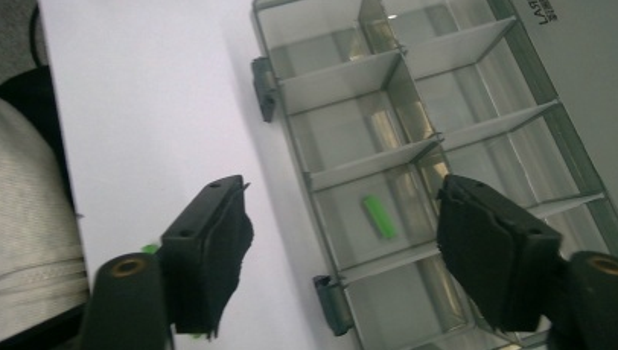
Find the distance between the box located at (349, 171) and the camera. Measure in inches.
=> roughly 6.4 inches
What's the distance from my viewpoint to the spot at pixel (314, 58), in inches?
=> roughly 8.2 inches
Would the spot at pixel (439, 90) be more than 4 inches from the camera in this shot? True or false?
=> true
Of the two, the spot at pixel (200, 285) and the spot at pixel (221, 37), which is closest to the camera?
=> the spot at pixel (200, 285)
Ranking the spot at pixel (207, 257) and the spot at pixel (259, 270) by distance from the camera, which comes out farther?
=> the spot at pixel (259, 270)
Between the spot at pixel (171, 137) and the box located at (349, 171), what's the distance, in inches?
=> roughly 4.3 inches
